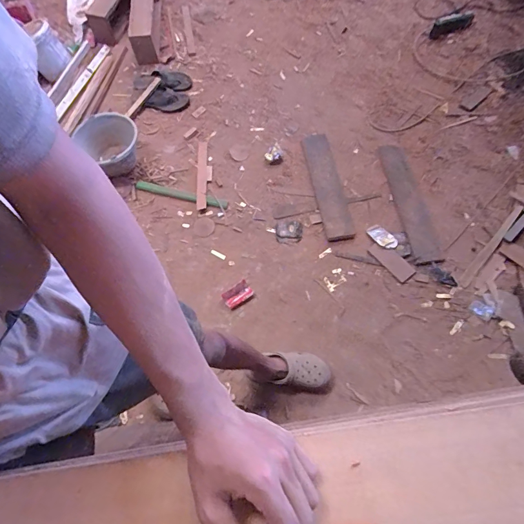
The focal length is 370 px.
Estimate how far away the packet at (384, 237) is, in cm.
143.0
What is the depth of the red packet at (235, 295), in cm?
135.3
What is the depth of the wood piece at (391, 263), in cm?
143.1
